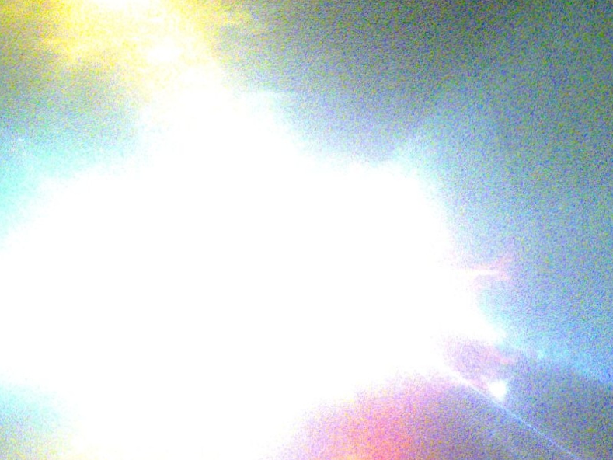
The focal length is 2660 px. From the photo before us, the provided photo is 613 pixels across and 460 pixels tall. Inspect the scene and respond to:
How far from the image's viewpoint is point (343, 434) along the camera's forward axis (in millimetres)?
25400

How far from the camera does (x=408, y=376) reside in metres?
25.4

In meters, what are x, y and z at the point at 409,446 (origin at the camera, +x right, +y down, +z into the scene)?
(0.98, 2.07, 25.53)

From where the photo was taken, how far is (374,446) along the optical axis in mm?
25462

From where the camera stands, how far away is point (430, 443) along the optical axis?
25371 mm

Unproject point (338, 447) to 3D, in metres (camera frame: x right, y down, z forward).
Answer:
(0.31, 2.06, 25.43)

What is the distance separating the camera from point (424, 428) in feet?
83.8

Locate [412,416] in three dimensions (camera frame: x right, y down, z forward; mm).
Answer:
(1021, 1764, 25407)

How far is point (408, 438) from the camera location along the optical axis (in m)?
25.5

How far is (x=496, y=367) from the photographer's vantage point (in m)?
25.4

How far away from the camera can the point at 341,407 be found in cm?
2540

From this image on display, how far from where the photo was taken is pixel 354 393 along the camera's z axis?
83.6 ft
